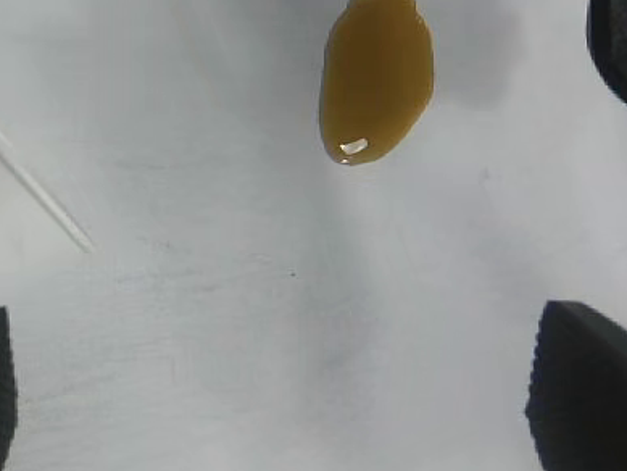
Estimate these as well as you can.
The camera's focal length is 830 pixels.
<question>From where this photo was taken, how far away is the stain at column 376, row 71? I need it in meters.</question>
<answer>0.321m</answer>
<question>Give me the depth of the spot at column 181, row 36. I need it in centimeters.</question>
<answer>27.7cm</answer>
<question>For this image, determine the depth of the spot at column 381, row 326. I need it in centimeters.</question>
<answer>34.4cm</answer>
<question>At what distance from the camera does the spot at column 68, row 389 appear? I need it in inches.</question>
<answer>11.1in</answer>
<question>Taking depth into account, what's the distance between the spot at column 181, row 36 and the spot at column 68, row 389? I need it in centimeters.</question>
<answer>12.4cm</answer>
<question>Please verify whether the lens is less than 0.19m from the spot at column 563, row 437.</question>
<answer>yep</answer>
